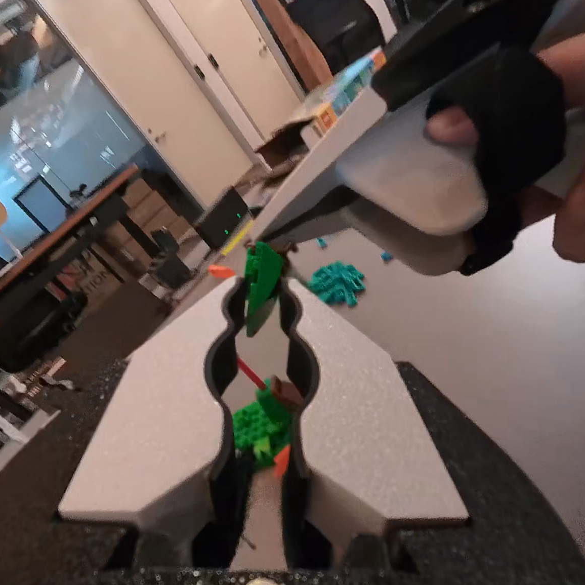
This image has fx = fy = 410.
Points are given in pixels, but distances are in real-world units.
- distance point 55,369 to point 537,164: 0.67 m
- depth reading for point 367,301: 0.34 m
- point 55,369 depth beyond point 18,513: 0.55 m
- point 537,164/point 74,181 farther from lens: point 74,181
